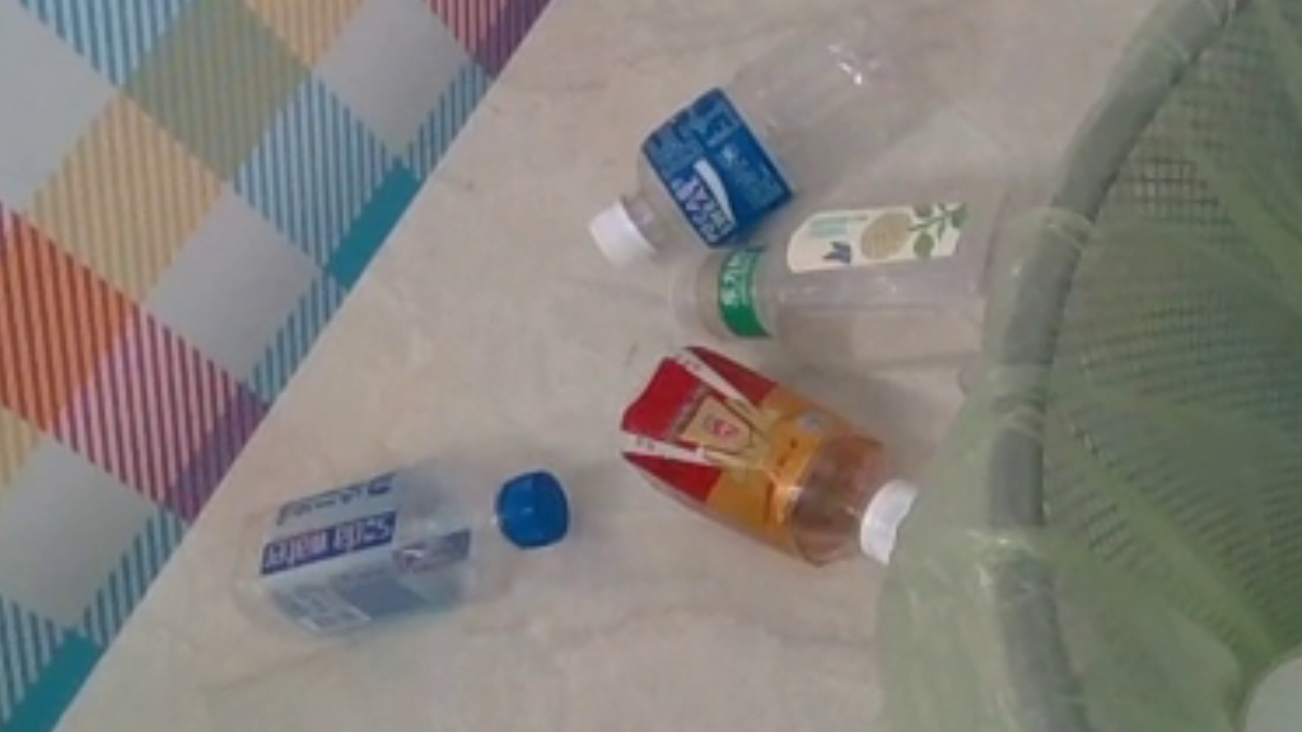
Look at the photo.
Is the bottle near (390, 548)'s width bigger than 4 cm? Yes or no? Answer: Yes
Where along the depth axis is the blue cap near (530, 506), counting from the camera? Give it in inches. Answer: That's 23.2 in.
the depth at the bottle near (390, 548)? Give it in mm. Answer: The depth is 595 mm.
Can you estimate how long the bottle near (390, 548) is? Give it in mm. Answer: Around 159 mm long.
